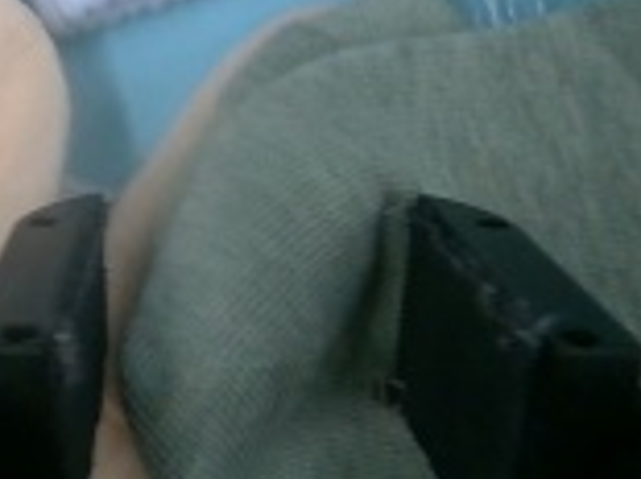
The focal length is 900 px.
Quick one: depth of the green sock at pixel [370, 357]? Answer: That's 9.3 centimetres.
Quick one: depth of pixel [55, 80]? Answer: That's 10.9 centimetres.
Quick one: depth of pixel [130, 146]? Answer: That's 12.6 centimetres.
